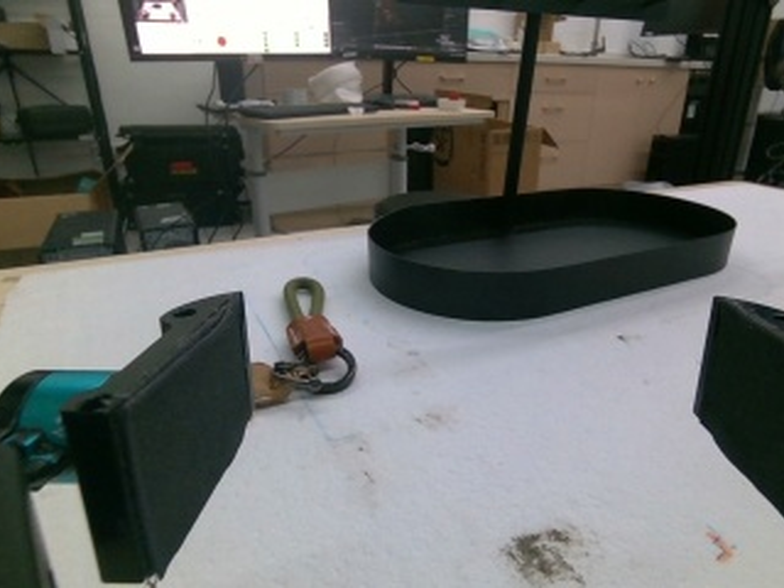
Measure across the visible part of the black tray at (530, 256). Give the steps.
Actual size ≈ 25.6 cm
Edges: (370, 271), (731, 235)
Apparent size = sqrt((731 - 370)^2 + (271 - 235)^2) = 363 px
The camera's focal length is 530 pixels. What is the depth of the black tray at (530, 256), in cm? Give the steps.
Distance from the camera = focal length * actual size / apparent size = 530 * 25.6 / 363 = 37.4 cm
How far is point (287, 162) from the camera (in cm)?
246.7
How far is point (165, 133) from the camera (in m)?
2.513
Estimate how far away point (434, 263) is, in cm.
39.4
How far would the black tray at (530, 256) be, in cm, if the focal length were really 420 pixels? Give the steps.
Distance from the camera = focal length * actual size / apparent size = 420 * 25.6 / 363 = 29.6 cm
